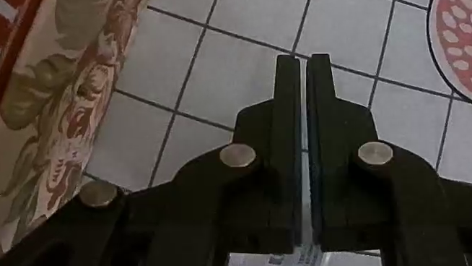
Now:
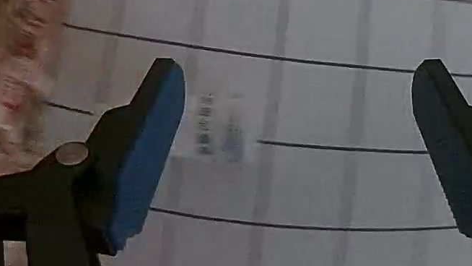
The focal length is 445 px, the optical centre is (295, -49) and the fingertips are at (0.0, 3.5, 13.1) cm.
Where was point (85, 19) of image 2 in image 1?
[144, 89]
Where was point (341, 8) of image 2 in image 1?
[423, 115]
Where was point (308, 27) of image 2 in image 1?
[389, 132]
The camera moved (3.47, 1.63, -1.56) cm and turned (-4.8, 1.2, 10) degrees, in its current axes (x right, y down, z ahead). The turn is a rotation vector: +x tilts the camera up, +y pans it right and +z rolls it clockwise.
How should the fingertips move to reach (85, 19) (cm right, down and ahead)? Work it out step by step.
Match in image 1: (144, 89)
Lens distortion: too large to triangulate
Depth ~ 15.6 cm
Right of the camera ~ -8.1 cm
Down from the camera ~ 2.6 cm
Offset = (right, down, depth) - fingertips = (-8.1, 2.6, 15.6) - (0.0, 3.5, 13.1) = (-8.1, -0.9, 2.5) cm
Between the fingers? no
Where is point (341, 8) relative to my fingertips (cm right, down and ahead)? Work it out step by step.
Match in image 1: (423, 115)
Lens distortion: too large to triangulate
Depth ~ 17.0 cm
Right of the camera = (x - centre x) * depth / focal length = (341 - 295) * 17.0 / 445 = 1.8 cm
Down from the camera = (y - centre y) * depth / focal length = (8 - (-49)) * 17.0 / 445 = 2.2 cm
Offset = (right, down, depth) - fingertips = (1.8, 2.2, 17.0) - (0.0, 3.5, 13.1) = (1.8, -1.3, 3.9) cm
Between the fingers? no
